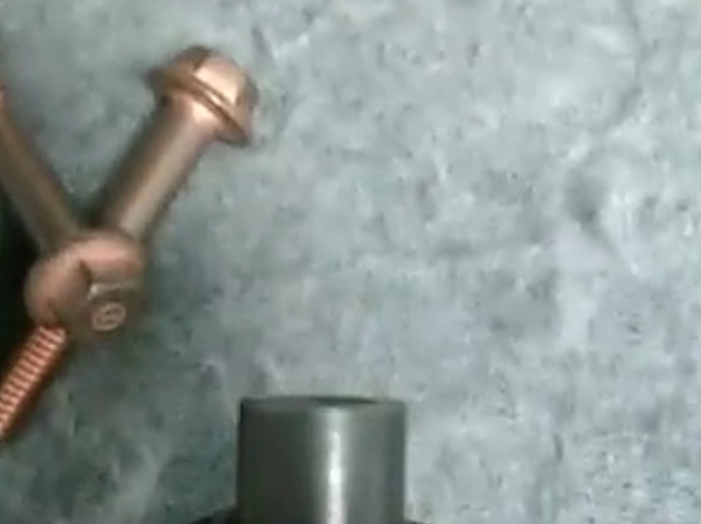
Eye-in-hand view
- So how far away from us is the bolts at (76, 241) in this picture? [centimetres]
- about 16.5 centimetres
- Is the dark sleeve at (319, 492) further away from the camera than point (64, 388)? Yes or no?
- no
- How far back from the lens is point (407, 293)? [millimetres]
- about 184 millimetres
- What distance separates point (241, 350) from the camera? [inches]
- about 7.1 inches
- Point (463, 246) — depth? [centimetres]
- about 18.8 centimetres
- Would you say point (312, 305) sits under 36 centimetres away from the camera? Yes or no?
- yes
